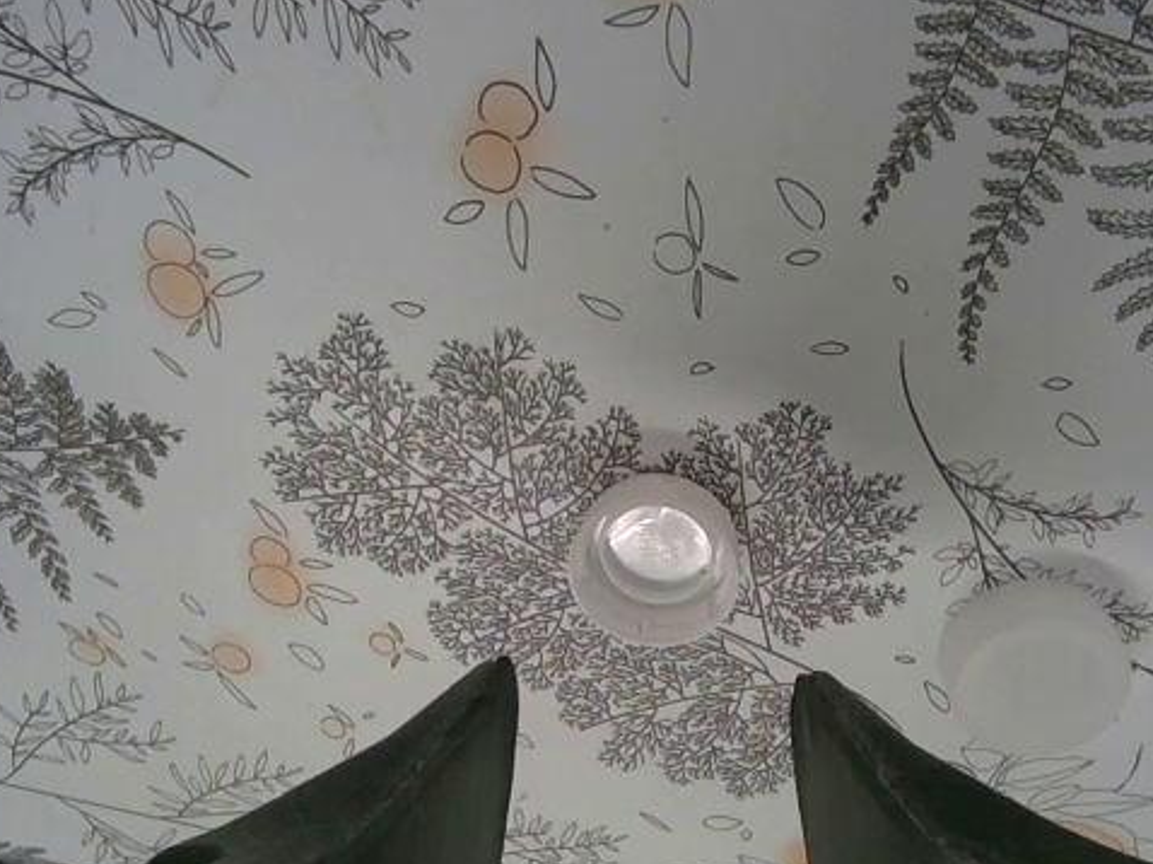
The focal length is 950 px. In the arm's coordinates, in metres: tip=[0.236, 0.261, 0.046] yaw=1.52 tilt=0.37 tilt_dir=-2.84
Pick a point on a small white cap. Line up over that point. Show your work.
Small white cap: pixel (1031, 652)
Spot straight below the gripper: (675, 593)
Gap right in the image ~ 0.063 m
Gap up in the image ~ -0.006 m
Image right, in the arm's axes = (cos(yaw), sin(yaw)) = (cos(1.52), sin(1.52)) = (0.051, 0.999)
Image up, in the arm's axes = (-sin(yaw), cos(yaw)) = (-0.999, 0.051)
Move = gap right * image right + gap up * image up = 0.063 * (0.051, 0.999) + (-0.006) * (-0.999, 0.051) = (0.009, 0.063) m
Target = tip + move = (0.236, 0.261) + (0.009, 0.063) = (0.245, 0.324) m
Distance to move = sqrt(0.009**2 + 0.063**2) = 0.064 m
Lined up before moving (within 0.02 m)? 0.064 >= 0.02, so no
